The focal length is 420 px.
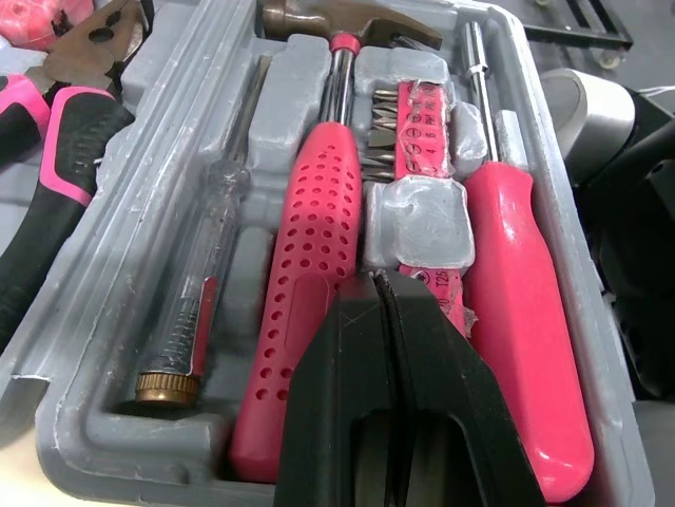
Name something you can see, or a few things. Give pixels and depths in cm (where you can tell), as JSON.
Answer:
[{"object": "pink screwdriver", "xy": [517, 297], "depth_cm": 9.7}, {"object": "hammer handle", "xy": [317, 243], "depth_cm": 10.3}, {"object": "clear-handled screwdriver", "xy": [201, 265]}]

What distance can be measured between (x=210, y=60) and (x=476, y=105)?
3.71 inches

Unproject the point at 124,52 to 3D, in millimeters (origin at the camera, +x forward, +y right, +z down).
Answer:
(144, -74, -69)

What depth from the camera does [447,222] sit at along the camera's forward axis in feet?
0.368

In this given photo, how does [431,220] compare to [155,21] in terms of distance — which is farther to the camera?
[155,21]

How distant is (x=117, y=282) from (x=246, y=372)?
0.035 m

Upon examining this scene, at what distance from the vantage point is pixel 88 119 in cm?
11.9

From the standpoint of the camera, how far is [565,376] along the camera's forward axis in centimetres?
8.8

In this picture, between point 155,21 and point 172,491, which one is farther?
point 155,21

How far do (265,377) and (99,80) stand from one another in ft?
0.369

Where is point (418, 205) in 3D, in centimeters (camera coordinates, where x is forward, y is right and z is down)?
(11.7, 2.2, -1.3)

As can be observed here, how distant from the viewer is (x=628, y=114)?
10.41 inches

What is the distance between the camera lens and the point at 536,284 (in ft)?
0.329

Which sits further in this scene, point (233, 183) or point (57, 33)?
point (57, 33)

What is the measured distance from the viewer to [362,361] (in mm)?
64

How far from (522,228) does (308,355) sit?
0.234 feet

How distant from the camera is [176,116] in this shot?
0.402 ft

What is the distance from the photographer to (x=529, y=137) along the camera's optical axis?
13.6 cm
